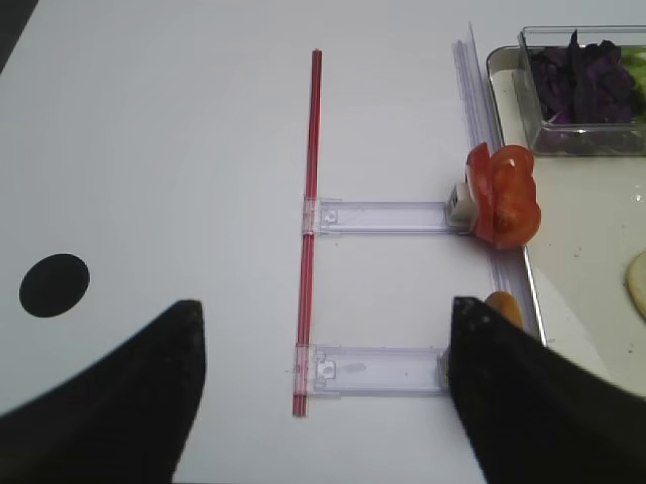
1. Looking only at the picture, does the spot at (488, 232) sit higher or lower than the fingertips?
In the picture, the spot at (488, 232) appears higher than the fingertips.
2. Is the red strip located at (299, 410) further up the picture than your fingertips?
No.
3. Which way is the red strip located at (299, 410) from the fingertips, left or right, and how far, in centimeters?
From here, 1.8 centimeters to the left.
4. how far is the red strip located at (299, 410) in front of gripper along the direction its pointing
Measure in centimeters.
19.7 centimeters.
